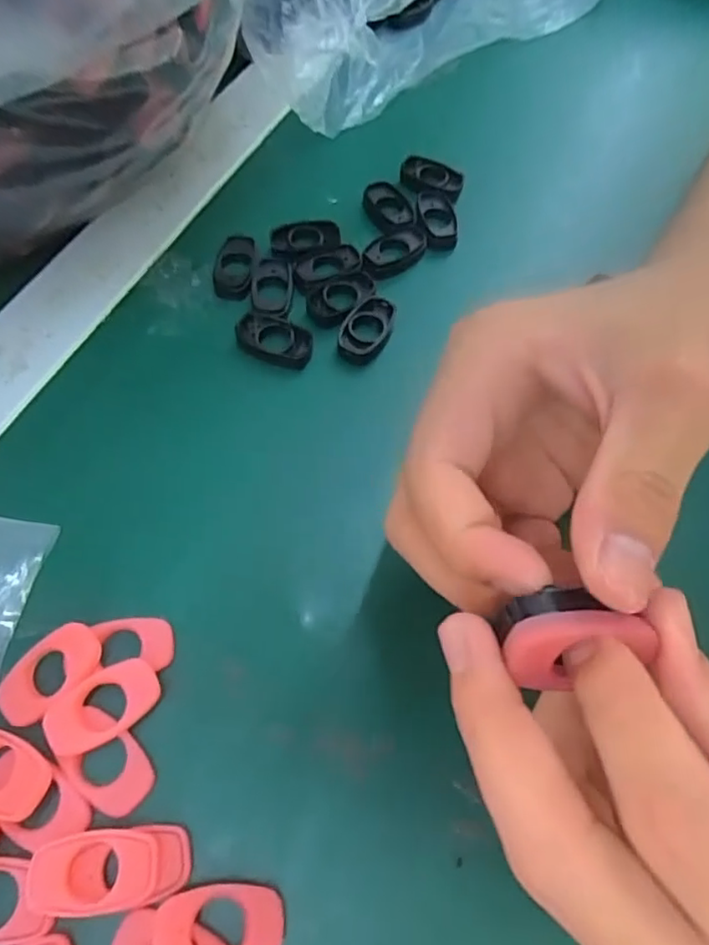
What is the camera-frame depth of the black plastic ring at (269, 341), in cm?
24.0
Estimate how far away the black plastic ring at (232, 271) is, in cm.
25.7
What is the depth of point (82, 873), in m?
0.152
